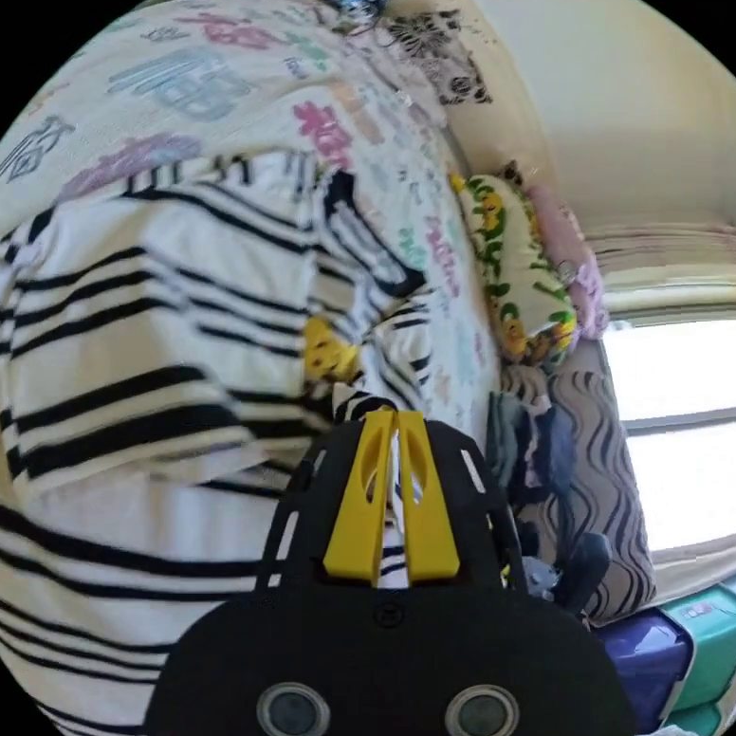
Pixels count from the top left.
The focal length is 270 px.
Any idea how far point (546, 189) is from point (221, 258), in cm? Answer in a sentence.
It comes to 167.4 centimeters.
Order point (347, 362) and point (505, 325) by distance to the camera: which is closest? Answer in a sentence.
Point (347, 362) is closer.
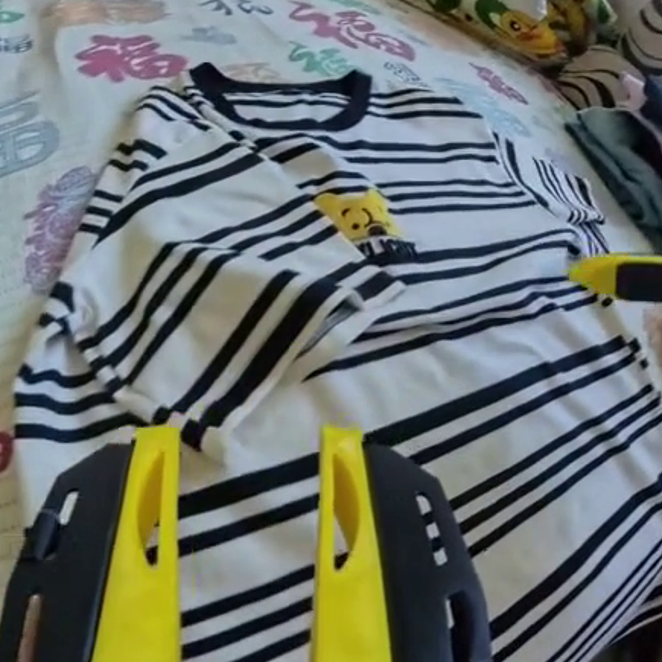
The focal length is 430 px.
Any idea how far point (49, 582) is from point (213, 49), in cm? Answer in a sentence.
It comes to 57.5 centimeters.
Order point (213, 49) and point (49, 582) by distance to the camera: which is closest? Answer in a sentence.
Point (49, 582) is closer.
